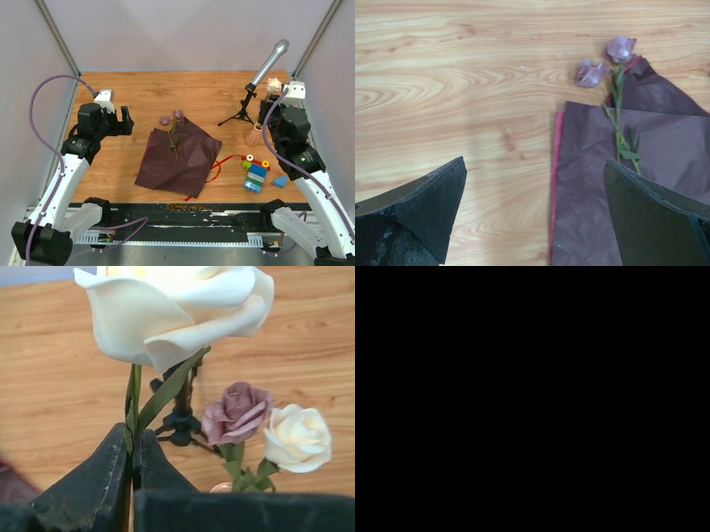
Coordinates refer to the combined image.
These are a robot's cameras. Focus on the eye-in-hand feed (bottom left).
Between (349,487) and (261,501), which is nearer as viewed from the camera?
(261,501)

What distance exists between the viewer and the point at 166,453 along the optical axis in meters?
0.488

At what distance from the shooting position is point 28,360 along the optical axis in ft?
1.901

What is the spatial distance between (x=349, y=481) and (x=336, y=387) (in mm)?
125

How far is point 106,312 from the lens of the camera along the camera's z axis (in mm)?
93

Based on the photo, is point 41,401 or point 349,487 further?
point 41,401

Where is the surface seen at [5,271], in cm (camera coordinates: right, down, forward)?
(-29.5, -21.9, 65.1)

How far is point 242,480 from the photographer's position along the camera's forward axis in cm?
32.0

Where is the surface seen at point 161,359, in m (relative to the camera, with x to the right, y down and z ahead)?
(-0.004, -0.010, 0.103)

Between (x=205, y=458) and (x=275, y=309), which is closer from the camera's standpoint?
(x=205, y=458)

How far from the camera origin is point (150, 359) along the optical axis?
0.103 m

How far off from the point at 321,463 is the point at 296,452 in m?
0.017

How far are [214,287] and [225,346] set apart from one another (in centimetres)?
48.1

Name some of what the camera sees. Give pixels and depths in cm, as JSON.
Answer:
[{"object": "small cream rose", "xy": [298, 437], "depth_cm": 25.5}]

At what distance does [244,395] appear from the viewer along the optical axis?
277 mm

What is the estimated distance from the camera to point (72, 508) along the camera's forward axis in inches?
2.88

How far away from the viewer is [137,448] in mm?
116

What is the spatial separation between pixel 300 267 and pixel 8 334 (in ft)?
1.570
